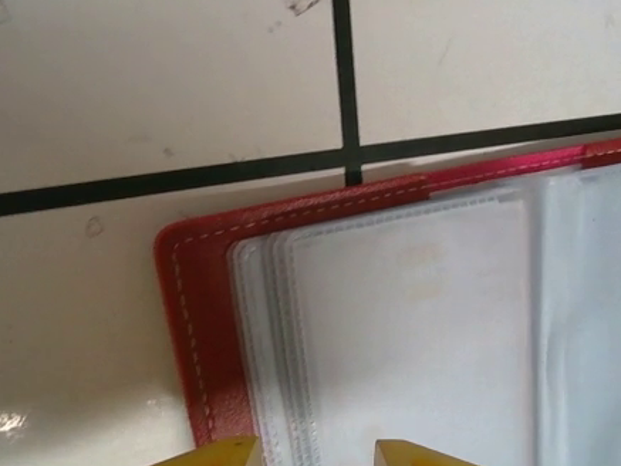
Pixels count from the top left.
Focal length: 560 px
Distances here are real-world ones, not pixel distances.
the spot at (357, 289) distance from the spot at (297, 245) - 1.6 cm
the spot at (560, 443) or the spot at (547, 213) farther away - the spot at (560, 443)
lens-to-spot at (350, 154) distance - 11.7 cm
depth reading for the spot at (357, 289) - 11.3 cm
